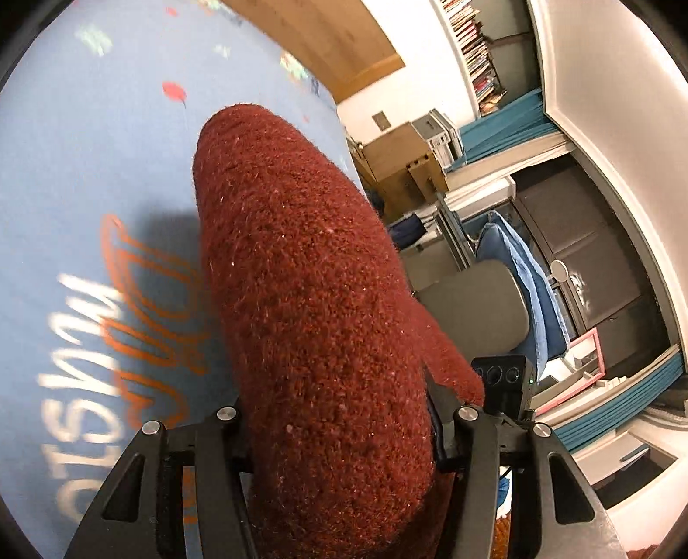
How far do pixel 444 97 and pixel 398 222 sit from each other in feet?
3.311

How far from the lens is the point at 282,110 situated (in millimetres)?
575

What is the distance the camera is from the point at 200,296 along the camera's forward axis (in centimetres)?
20.2

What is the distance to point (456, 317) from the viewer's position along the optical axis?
105.2cm

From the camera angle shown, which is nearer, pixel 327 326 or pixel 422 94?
pixel 327 326

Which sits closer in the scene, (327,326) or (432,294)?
(327,326)

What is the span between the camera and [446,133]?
1503 millimetres

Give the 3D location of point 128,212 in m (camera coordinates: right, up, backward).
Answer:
(-0.176, 0.057, -0.162)

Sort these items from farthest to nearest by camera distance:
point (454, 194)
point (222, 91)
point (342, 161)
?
point (454, 194) → point (342, 161) → point (222, 91)

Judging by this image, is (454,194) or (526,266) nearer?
(526,266)

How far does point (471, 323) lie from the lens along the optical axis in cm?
100.4

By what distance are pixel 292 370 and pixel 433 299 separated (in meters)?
1.153

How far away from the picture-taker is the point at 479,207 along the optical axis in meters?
1.966

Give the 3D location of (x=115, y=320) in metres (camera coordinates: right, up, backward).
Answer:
(-0.154, -0.026, -0.130)

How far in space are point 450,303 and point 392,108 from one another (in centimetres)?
135.3

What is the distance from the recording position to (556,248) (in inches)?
66.21

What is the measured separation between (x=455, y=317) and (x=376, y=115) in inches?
55.37

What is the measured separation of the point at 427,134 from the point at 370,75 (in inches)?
22.29

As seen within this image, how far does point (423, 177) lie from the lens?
1623 millimetres

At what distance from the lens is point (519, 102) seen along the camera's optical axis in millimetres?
1478

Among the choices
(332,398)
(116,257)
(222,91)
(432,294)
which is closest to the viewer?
(332,398)

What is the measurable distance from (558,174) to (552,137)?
1.211 ft

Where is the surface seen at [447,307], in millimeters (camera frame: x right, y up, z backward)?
(442, -116, -1089)
